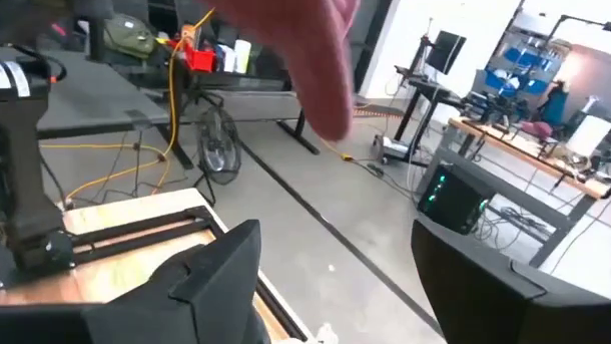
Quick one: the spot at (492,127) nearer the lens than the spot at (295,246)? No
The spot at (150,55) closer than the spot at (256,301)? No
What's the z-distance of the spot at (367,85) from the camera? It's roughly 5.26 meters from the lens.
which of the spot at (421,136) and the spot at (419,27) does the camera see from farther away The spot at (419,27), I'd say.
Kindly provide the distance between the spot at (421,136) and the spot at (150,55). Around 2.79 meters, point to point.
